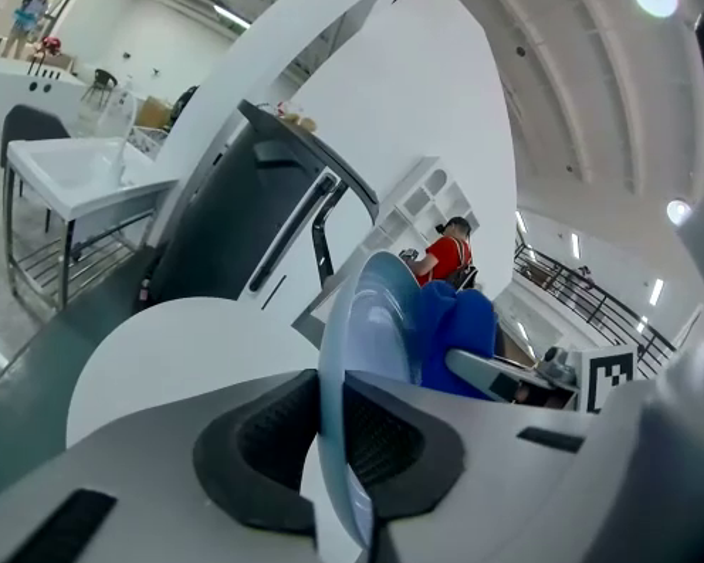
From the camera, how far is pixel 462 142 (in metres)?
1.960

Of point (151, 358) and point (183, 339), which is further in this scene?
point (183, 339)

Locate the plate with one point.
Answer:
(364, 328)

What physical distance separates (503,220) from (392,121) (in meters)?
1.962

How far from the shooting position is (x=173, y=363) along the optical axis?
8.94 inches

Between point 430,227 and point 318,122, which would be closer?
point 318,122

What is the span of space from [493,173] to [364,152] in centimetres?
163.2

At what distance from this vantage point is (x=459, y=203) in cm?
220.4

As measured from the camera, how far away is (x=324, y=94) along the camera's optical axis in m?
1.503

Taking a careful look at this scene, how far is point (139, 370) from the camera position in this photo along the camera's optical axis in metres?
0.181

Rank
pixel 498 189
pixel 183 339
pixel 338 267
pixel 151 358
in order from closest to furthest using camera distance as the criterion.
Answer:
pixel 151 358 < pixel 183 339 < pixel 338 267 < pixel 498 189

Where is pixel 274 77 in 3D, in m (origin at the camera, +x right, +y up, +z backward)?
(-0.388, 1.121, -0.829)

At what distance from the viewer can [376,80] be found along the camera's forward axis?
4.984 ft

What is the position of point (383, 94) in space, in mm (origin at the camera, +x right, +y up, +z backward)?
(354, 1732, -1598)

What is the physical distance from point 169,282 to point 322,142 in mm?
817

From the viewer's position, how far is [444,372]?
20.9 centimetres

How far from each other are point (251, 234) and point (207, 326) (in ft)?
1.535

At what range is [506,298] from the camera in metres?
5.515
